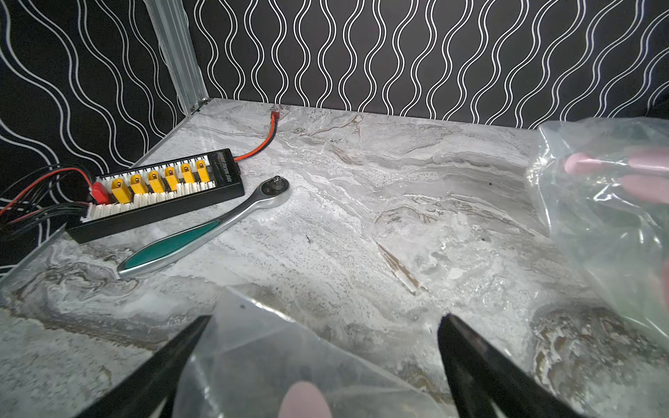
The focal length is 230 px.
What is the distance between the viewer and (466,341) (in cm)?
7.9

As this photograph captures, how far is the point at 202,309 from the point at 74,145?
24.5cm

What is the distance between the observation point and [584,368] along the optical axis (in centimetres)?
15.4

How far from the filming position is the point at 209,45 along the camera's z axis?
1.330ft

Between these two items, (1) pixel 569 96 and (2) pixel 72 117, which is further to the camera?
(1) pixel 569 96

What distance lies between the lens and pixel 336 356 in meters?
0.15

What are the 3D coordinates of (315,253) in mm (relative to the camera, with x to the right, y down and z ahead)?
(-12, 45, 202)

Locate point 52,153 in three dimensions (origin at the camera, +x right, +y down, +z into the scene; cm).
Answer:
(-28.2, -4.1, 23.7)

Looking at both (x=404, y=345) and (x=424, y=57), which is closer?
(x=404, y=345)

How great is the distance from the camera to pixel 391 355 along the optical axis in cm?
15.1

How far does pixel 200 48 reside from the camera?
16.07 inches

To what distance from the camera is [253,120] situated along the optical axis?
0.37 metres

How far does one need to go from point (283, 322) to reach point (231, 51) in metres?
0.43

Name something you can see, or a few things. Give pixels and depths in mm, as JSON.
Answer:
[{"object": "ratchet wrench", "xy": [202, 232], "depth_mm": 200}, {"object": "bag", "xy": [253, 361], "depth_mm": 144}, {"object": "charger board", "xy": [159, 188], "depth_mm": 222}]

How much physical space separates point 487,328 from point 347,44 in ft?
1.34

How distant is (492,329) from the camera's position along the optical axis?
0.548ft

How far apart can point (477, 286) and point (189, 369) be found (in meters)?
0.20

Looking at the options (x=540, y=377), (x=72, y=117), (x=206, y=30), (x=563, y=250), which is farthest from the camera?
(x=206, y=30)
